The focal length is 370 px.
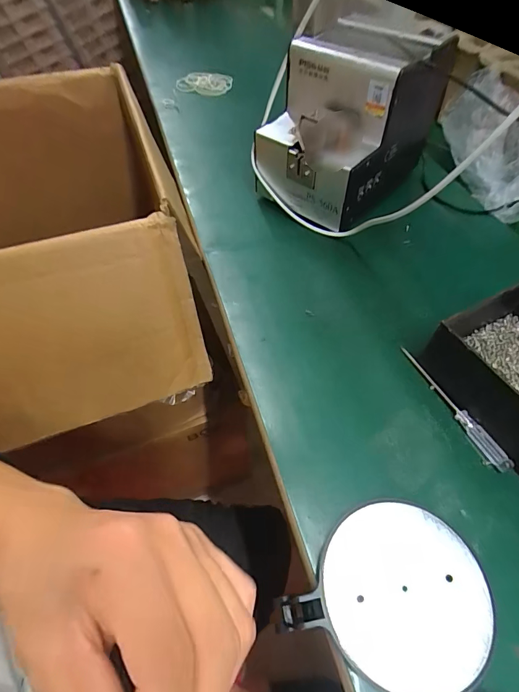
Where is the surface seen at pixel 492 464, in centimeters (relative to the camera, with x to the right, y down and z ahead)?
(16.8, 8.6, 26.9)

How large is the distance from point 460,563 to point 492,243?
336mm

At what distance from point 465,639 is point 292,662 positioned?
72.0 cm

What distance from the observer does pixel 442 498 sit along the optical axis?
25.7cm

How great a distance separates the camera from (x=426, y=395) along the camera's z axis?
301 millimetres

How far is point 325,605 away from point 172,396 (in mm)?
262

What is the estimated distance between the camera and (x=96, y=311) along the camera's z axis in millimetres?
348

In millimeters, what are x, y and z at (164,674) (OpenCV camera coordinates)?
(-31, 107, 122)

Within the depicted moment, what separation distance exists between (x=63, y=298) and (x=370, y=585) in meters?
0.324

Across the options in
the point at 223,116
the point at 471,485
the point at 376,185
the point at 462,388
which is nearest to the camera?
the point at 471,485

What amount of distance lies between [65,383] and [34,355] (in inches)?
1.53

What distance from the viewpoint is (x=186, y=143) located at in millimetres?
795

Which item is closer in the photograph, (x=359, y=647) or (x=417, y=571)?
(x=359, y=647)

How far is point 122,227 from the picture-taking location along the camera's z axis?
0.327 metres

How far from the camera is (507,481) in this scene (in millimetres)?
264

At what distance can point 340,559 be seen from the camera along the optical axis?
229 millimetres

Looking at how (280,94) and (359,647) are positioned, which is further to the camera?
(280,94)

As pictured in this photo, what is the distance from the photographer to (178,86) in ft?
2.110

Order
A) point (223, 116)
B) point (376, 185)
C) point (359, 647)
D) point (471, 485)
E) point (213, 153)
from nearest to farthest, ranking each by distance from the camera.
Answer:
point (359, 647) → point (471, 485) → point (376, 185) → point (223, 116) → point (213, 153)

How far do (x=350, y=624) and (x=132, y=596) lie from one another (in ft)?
0.467

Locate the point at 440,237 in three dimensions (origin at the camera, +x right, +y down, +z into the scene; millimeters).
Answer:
(201, -121, 415)

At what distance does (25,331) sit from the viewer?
33.9 cm

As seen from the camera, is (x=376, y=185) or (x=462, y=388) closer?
(x=462, y=388)
